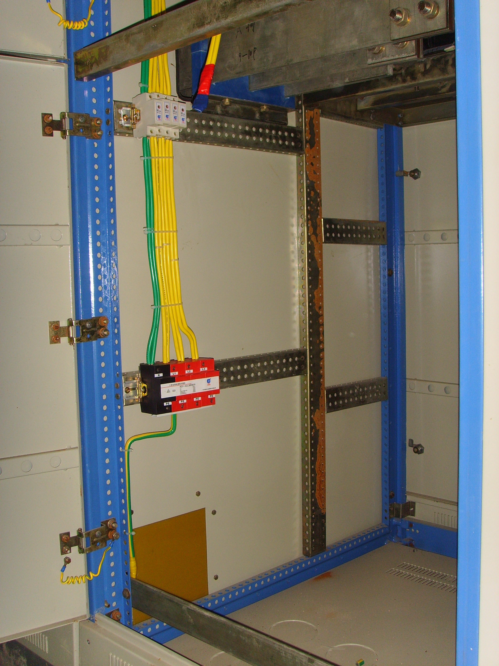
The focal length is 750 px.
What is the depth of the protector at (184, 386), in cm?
143.5
